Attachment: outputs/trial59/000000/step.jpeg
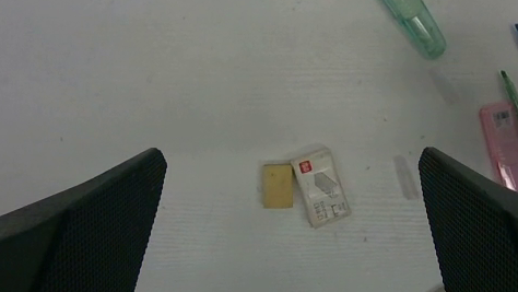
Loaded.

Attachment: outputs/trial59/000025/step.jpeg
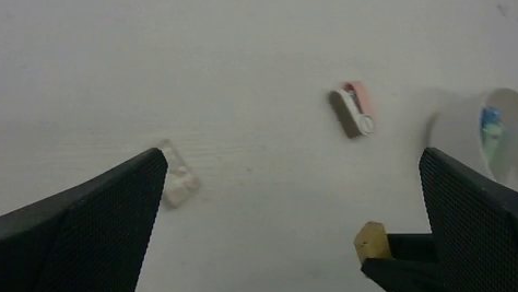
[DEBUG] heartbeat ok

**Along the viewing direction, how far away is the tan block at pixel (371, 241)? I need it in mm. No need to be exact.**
275

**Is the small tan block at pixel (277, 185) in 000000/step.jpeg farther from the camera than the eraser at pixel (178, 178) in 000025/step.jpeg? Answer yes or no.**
No

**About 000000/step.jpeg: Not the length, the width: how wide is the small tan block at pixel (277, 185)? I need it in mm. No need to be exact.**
24

